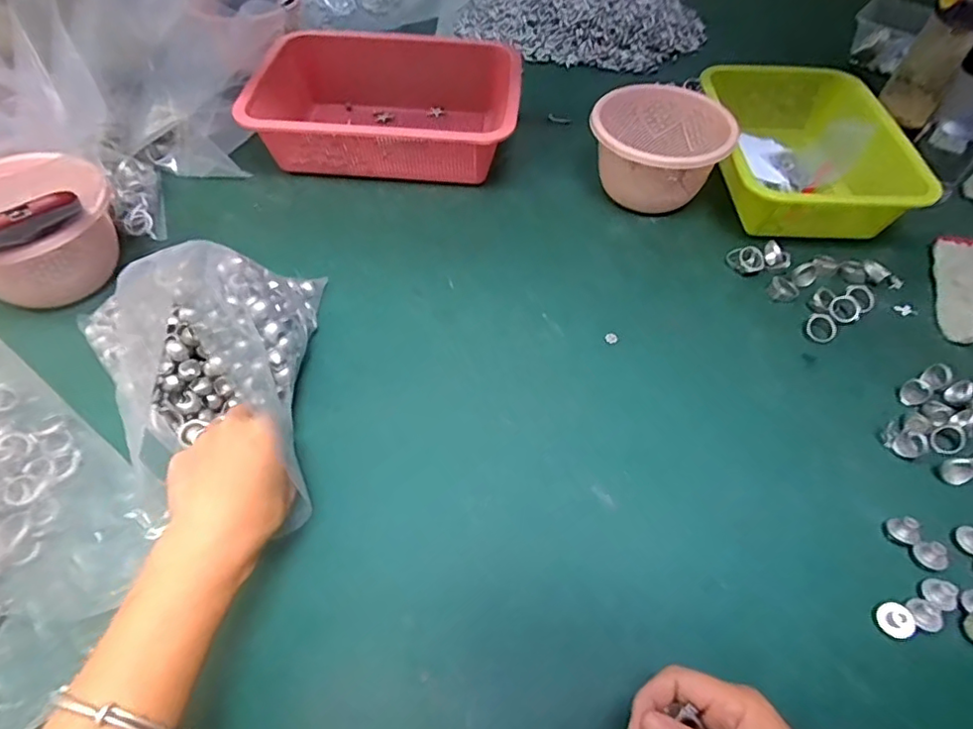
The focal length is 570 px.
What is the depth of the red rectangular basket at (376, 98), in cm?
69.1
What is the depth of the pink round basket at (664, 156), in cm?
63.4
